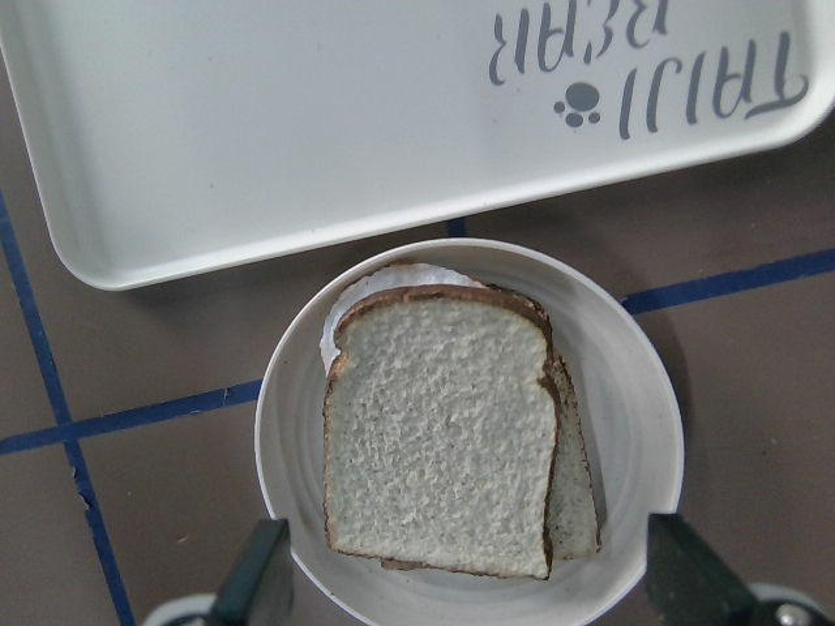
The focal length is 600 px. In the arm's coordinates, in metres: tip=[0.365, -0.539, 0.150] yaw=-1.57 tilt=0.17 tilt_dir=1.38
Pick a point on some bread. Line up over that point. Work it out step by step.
Bread: at (441, 403)
Where the gripper would land: (488, 433)
Offset right in the image: about -0.019 m
Offset up in the image: about 0.013 m
Image right, in the arm's axes = (cos(yaw), sin(yaw)) = (cos(-1.57), sin(-1.57)) = (0.001, -1.000)
Image up, in the arm's axes = (-sin(yaw), cos(yaw)) = (1.000, 0.001)
Move = offset right * image right + offset up * image up = -0.019 * (0.001, -1.000) + 0.013 * (1.000, 0.001) = (0.013, 0.019) m
New position = tip + move = (0.365, -0.539) + (0.013, 0.019) = (0.378, -0.520) m
Distance to move = sqrt(0.013^2 + 0.019^2) = 0.023 m
Lined up already (within 0.02 m)? 0.023 >= 0.02, so no
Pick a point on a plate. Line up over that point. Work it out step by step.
Plate: at (624, 390)
Where the gripper would land: (488, 433)
Offset right in the image: about 0.061 m
Offset up in the image: about 0.014 m
Image right, in the arm's axes = (cos(yaw), sin(yaw)) = (cos(-1.57), sin(-1.57)) = (0.001, -1.000)
Image up, in the arm's axes = (-sin(yaw), cos(yaw)) = (1.000, 0.001)
Move = offset right * image right + offset up * image up = 0.061 * (0.001, -1.000) + 0.014 * (1.000, 0.001) = (0.014, -0.061) m
New position = tip + move = (0.365, -0.539) + (0.014, -0.061) = (0.379, -0.600) m
Distance to move = sqrt(0.014^2 + (-0.061)^2) = 0.063 m
Lined up already (within 0.02 m)? 0.063 >= 0.02, so no
